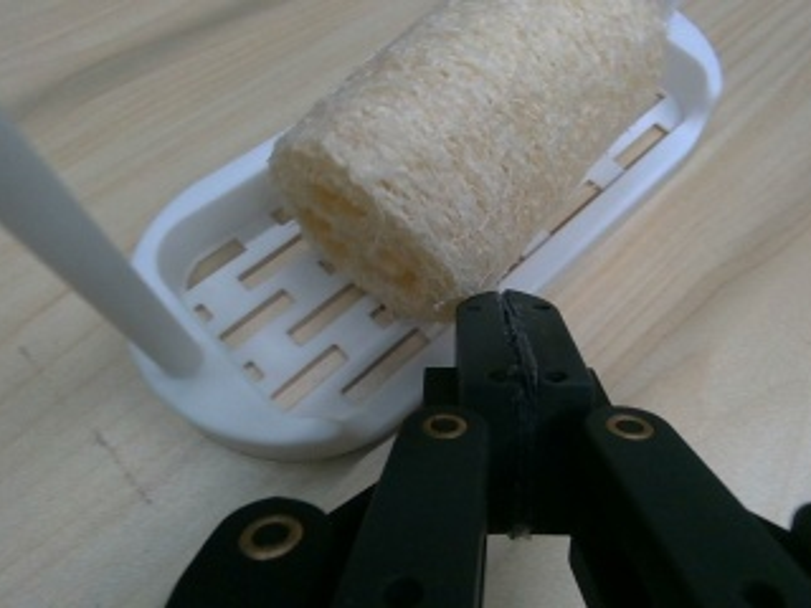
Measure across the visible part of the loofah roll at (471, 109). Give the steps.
Real size ≈ 4.2 cm
Edge pixels: (400, 38), (563, 201)
Apparent size = √((563 - 400)² + (201 - 38)²) = 231 px
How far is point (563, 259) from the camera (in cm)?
13.2
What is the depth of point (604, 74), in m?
0.104
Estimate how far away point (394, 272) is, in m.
0.101
